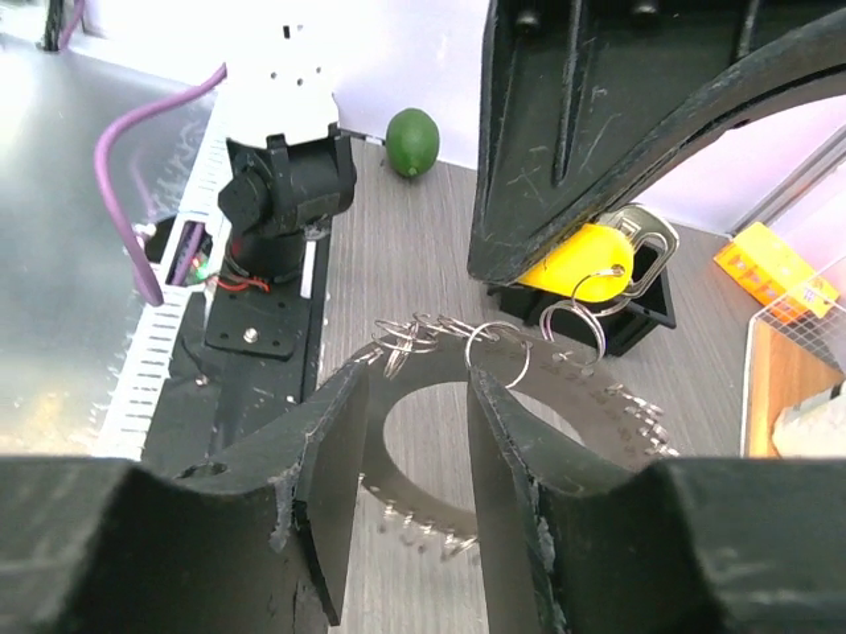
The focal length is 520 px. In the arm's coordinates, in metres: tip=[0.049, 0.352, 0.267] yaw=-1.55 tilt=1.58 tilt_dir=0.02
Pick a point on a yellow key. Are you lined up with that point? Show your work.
Yellow key: pixel (587, 258)
Going straight down, the gripper lands at: (298, 585)
Offset right in the image ≈ 0.041 m
Offset up in the image ≈ 0.026 m
Image right, in the arm's axes = (cos(yaw), sin(yaw)) = (cos(-1.55), sin(-1.55)) = (0.021, -1.000)
Image up, in the arm's axes = (-sin(yaw), cos(yaw)) = (1.000, 0.021)
Move = offset right · image right + offset up · image up = 0.041 · (0.021, -1.000) + 0.026 · (1.000, 0.021) = (0.027, -0.040) m
New position = tip + move = (0.049, 0.352) + (0.027, -0.040) = (0.076, 0.312) m
Distance to move = √(0.027² + (-0.040)²) = 0.048 m
Lined up (within 0.02 m)? 0.048 ≥ 0.02, so no
